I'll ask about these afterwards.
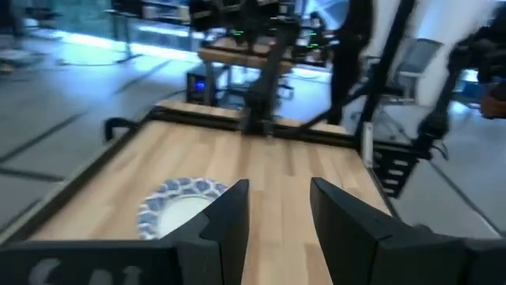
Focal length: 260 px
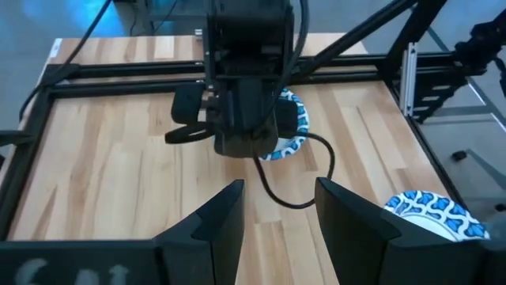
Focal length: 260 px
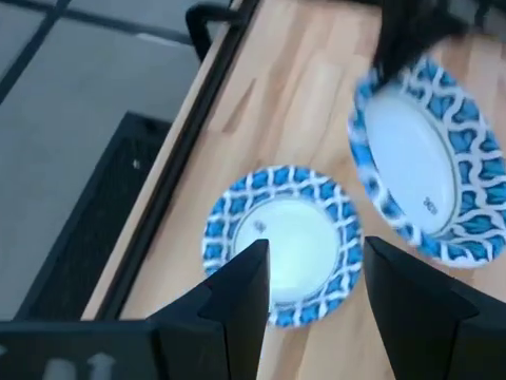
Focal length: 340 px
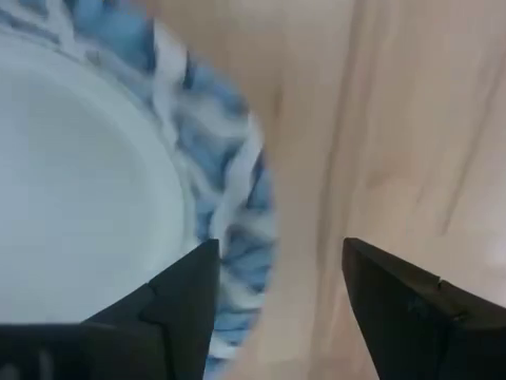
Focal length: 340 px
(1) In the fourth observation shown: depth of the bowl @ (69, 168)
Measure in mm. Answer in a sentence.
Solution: The z-distance from the camera to the bowl @ (69, 168) is 127 mm.
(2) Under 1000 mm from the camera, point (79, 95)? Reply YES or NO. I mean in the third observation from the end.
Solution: YES
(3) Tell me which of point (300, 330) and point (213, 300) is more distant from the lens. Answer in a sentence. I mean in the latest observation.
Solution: Of the pair point (300, 330) and point (213, 300), the one farther out is point (300, 330).
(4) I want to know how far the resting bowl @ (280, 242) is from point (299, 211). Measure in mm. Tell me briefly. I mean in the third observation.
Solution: From the resting bowl @ (280, 242) to point (299, 211) it is 46 mm.
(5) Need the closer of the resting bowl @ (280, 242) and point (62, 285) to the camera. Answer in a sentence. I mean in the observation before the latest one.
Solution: In the depth comparison of the resting bowl @ (280, 242) and point (62, 285), the closer one is the resting bowl @ (280, 242).
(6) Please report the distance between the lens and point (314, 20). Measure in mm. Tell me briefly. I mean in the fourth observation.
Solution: Looking through the camera, point (314, 20) is about 126 mm away.
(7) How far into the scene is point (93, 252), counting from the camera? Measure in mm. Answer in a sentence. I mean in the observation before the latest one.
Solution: From where the picture was taken, point (93, 252) is about 755 mm away.
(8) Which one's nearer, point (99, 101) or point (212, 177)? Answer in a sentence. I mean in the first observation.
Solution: For point (99, 101) versus point (212, 177), closer to the camera is point (212, 177).
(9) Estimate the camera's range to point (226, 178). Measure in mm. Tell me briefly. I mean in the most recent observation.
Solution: The camera's distance to point (226, 178) comes out to 129 mm.
